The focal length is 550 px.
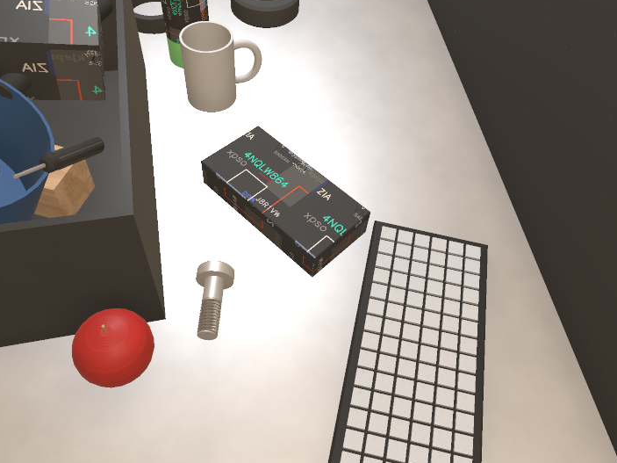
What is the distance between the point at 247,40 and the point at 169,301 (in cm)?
34.5

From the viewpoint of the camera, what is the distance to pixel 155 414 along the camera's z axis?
49.4 cm

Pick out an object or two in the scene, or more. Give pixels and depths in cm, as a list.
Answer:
- screwdriver (67, 155): 47.3 cm
- mug (213, 67): 67.0 cm
- bolt (212, 295): 53.5 cm
- box (285, 198): 59.9 cm

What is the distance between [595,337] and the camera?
519mm

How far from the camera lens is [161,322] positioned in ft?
1.79

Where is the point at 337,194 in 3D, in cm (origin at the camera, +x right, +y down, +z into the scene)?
(3.2, -4.1, 60.8)

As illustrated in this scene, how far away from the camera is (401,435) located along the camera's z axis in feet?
1.57

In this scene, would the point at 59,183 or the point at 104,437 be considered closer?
the point at 104,437

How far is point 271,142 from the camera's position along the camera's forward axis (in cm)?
64.8

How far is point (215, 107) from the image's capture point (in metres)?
0.72

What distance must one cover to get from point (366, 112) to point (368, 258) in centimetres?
24.8

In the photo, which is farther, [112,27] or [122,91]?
[112,27]

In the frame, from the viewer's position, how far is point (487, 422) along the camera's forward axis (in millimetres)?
508

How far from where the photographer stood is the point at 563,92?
0.55m

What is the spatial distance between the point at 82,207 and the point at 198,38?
0.26m

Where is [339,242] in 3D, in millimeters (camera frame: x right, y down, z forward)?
(33, 11, 581)

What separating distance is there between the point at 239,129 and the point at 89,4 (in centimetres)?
23.9

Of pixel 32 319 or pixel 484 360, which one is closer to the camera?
pixel 32 319
